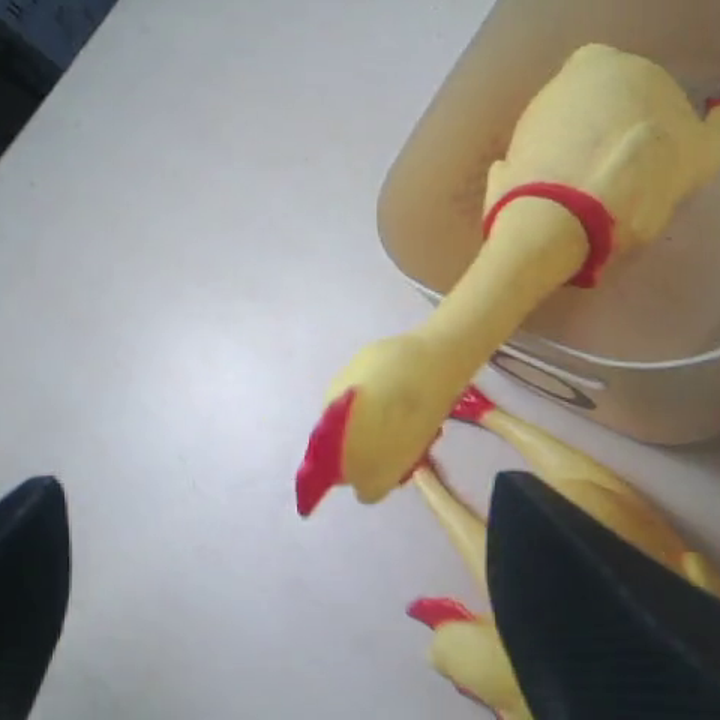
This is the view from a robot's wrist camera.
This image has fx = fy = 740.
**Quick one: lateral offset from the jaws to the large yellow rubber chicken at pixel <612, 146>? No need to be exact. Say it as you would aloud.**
right fourteen centimetres

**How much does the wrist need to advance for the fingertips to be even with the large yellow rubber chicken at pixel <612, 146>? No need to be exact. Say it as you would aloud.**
twenty-one centimetres

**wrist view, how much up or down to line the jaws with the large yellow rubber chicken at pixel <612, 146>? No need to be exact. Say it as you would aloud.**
up four centimetres

